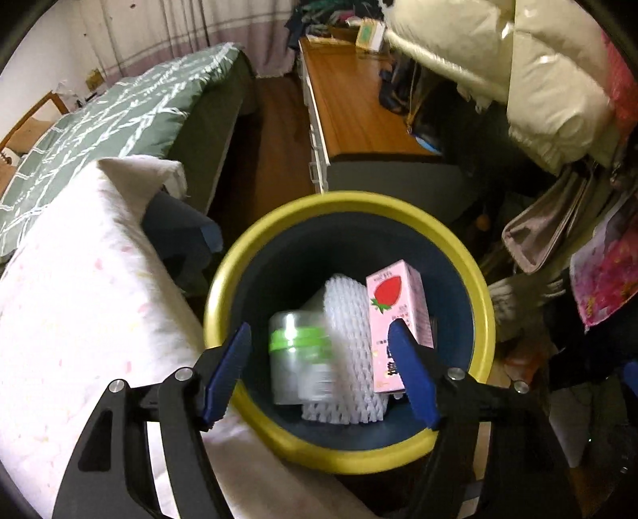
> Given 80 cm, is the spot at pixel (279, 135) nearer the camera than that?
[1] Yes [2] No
2
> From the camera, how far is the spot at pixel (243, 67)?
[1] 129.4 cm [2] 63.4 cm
1
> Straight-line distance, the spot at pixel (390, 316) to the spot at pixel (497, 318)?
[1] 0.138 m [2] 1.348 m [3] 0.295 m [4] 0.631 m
3
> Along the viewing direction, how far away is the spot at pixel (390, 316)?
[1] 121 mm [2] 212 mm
2
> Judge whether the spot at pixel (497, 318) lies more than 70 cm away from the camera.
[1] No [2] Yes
1
